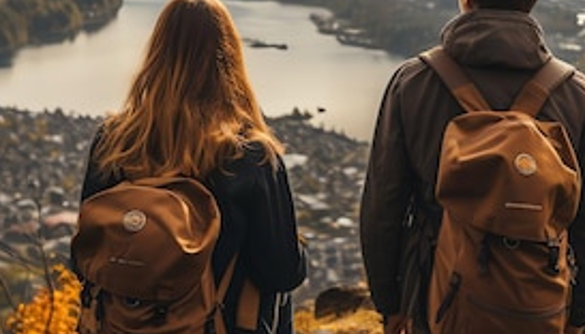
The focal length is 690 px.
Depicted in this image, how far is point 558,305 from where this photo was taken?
1991 mm

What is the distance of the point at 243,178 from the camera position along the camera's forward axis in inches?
92.2

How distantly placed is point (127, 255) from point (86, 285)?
0.87ft

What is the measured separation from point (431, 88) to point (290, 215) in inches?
26.7

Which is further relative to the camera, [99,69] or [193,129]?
[99,69]

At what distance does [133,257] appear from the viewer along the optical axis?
6.90ft

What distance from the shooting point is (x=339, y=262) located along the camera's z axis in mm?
33361

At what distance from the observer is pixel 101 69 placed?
80782 millimetres

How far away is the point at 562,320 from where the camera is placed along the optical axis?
203 centimetres

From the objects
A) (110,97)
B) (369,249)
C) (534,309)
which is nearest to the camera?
(534,309)

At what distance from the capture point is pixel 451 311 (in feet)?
6.64

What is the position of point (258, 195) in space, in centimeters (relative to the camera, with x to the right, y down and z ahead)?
(-11, 9, 237)

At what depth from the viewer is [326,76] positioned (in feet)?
226

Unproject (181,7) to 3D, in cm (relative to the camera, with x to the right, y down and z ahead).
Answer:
(-39, -57, 246)

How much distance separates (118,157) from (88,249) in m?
0.34

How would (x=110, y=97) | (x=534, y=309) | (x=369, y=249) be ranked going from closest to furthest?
(x=534, y=309) → (x=369, y=249) → (x=110, y=97)

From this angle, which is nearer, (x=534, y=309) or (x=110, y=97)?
(x=534, y=309)

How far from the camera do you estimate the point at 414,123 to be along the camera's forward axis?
2.19m

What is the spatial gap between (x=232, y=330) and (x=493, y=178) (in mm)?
1095

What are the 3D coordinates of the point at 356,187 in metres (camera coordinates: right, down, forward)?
(4.21, 1.27, 44.54)

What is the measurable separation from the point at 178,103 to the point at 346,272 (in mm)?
30566

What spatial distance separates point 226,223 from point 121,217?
35cm

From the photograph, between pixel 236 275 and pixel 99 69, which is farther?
pixel 99 69
